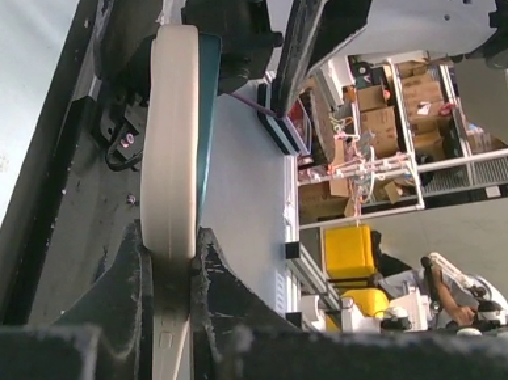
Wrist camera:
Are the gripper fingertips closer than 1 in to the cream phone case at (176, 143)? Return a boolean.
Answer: False
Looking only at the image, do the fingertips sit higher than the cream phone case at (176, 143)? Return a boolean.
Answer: False
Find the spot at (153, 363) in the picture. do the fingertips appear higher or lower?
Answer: Higher
